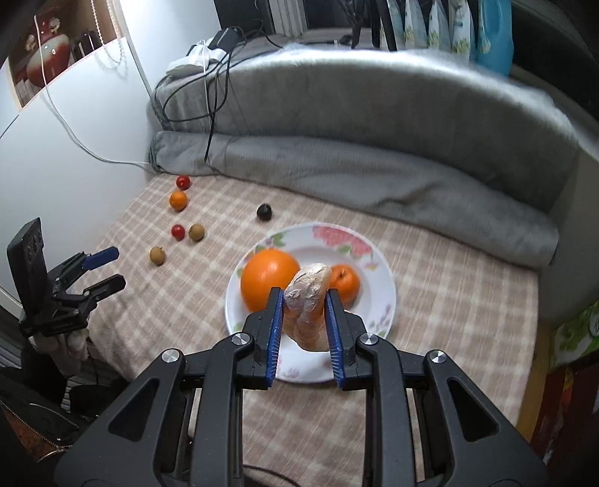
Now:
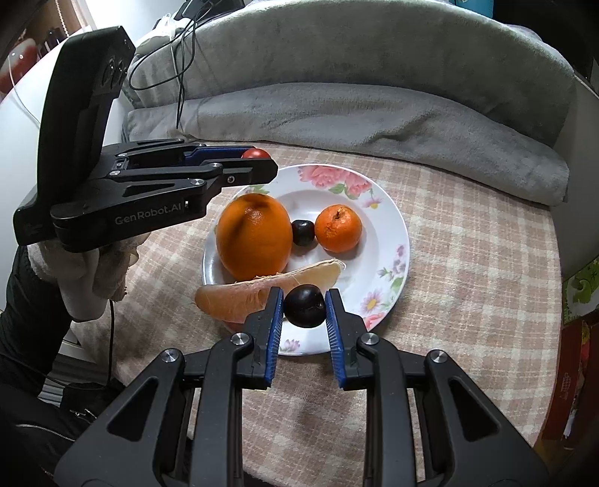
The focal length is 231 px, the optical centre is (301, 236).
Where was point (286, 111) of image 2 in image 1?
[307, 166]
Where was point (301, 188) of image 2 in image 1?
[314, 244]
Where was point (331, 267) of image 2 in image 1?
hidden
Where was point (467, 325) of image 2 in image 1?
hidden
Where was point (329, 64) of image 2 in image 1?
[350, 126]
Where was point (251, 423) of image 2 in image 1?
[251, 430]
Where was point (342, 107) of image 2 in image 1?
[357, 169]
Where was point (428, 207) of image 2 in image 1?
[420, 269]
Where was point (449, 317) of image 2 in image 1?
hidden
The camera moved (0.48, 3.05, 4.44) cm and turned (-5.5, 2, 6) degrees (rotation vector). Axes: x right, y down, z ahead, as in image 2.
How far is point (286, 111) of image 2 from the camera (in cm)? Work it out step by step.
Same point in image 1: (307, 166)
Lens distortion: too large to triangulate
Depth by eye ≈ 27.2 cm
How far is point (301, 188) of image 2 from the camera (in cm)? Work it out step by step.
Same point in image 1: (314, 244)
Lens distortion: small
Without the rotation = (314, 244) rotated by (5.5, -2, -6) degrees = (306, 221)
Shift in y = 221 - 188 = 33 px
Pixels from centre = 221 - 236 = -15 px
Depth = (focal length · move down - pixels from centre · move ahead) / shift = (231 · 3.05 - (-15) · 4.44) / 33 = (704.55 - (-66.6)) / 33 = 771.15 / 33 = 23.4 cm
